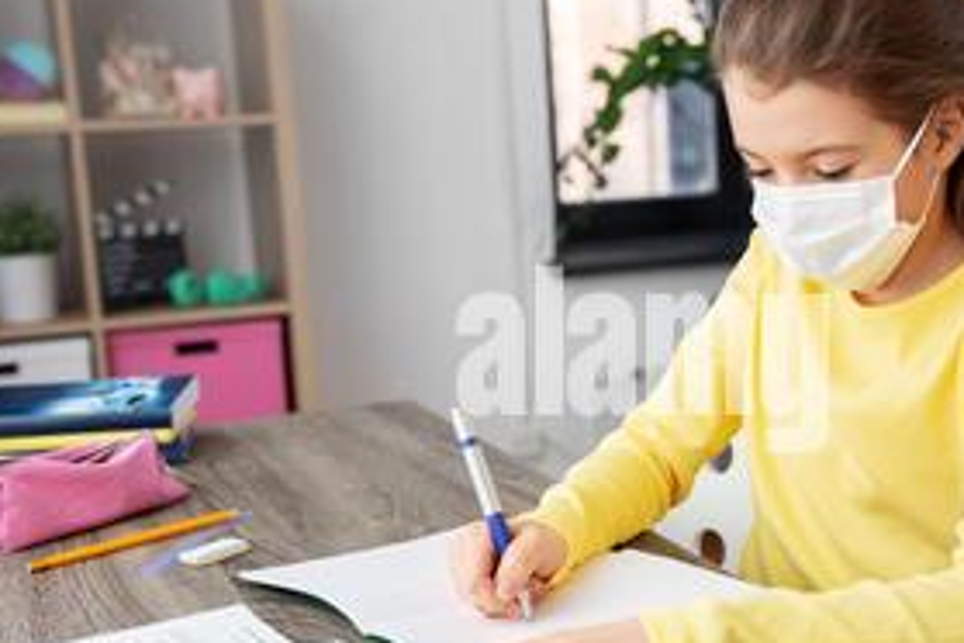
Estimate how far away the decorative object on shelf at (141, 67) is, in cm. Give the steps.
Opposite edges: (129, 29), (129, 118)
Real span across the view ≈ 16.3 cm
Span in pixels = 118 - 29 = 89 px
Focal length ≈ 1490 px
Distance from the camera = focal length · real span / span in pixels = 1490 · 16.3 / 89 = 272.9 cm
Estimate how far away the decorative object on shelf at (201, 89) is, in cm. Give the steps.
Opposite edges: (198, 66), (197, 121)
Real span across the view ≈ 10.0 cm
Span in pixels = √((198 - 197)² + (121 - 66)²) = 55 px
Distance from the camera = focal length · real span / span in pixels = 1490 · 10.0 / 55 = 270.9 cm
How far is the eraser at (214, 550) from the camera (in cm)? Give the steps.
Opposite edges: (180, 563), (247, 540)
Real span across the view ≈ 5.2 cm
Span in pixels = √((247 - 180)² + (563 - 540)²) = 71 px
Distance from the camera = focal length · real span / span in pixels = 1490 · 5.2 / 71 = 109.1 cm
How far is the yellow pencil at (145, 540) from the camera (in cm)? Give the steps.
Opposite edges: (28, 566), (237, 513)
Real span across the view ≈ 16.2 cm
Span in pixels = √((237 - 28)² + (566 - 513)²) = 216 px
Distance from the camera = focal length · real span / span in pixels = 1490 · 16.2 / 216 = 111.8 cm
